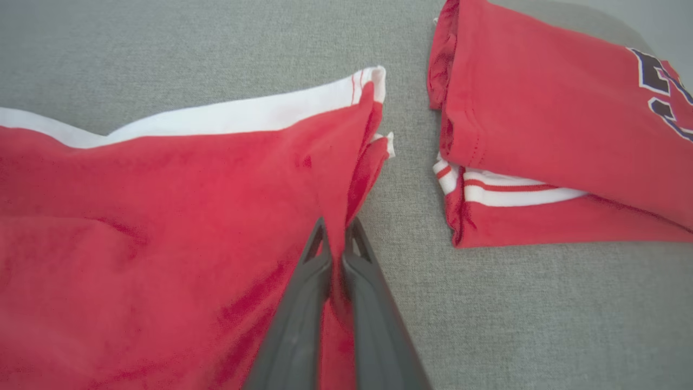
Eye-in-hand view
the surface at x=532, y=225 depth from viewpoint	5.8 inches.
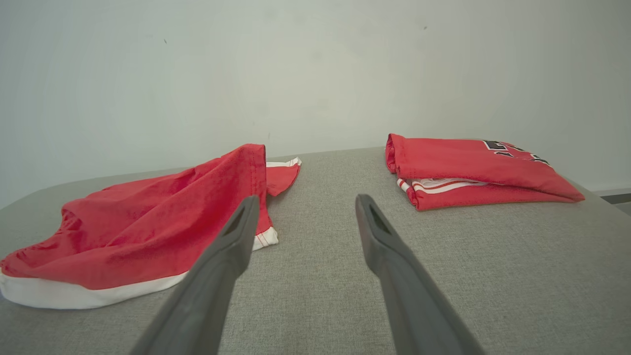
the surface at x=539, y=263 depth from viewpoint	8.3 inches.
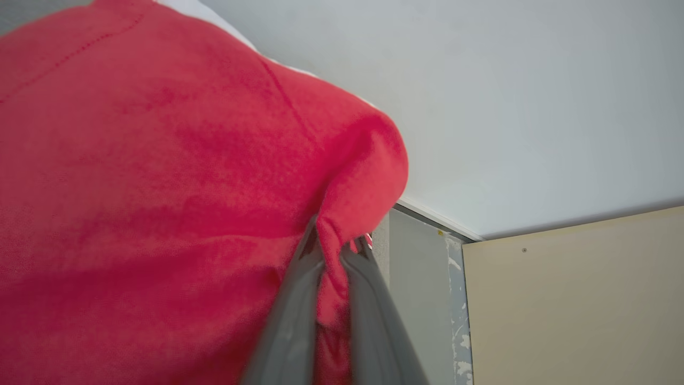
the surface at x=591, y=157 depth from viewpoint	18.6 inches.
